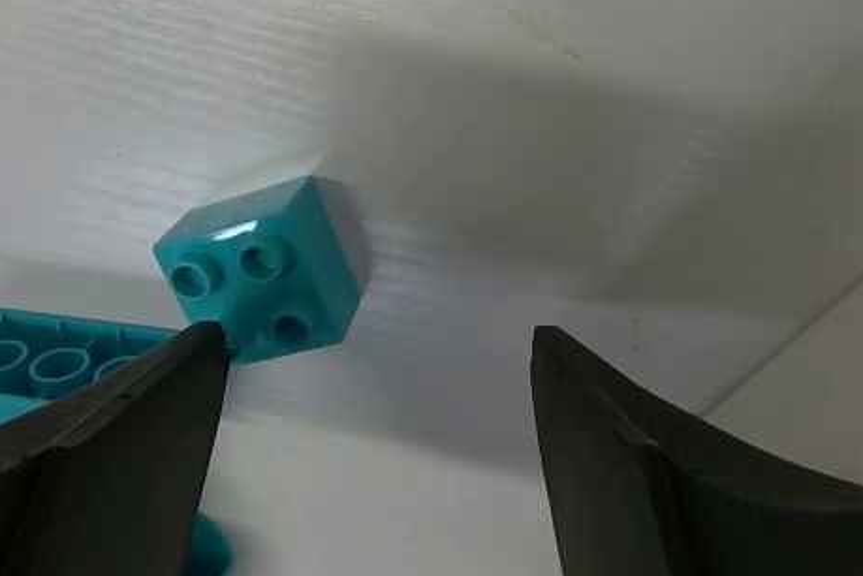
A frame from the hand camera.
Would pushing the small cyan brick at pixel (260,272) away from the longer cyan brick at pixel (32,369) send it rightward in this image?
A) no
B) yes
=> B)
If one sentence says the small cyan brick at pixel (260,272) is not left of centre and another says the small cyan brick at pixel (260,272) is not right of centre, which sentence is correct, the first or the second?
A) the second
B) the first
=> A)
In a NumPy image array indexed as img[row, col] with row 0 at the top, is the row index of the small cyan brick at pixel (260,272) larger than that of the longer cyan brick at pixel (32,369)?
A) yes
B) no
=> B)
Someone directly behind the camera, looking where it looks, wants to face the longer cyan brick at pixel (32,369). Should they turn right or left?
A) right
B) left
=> B)
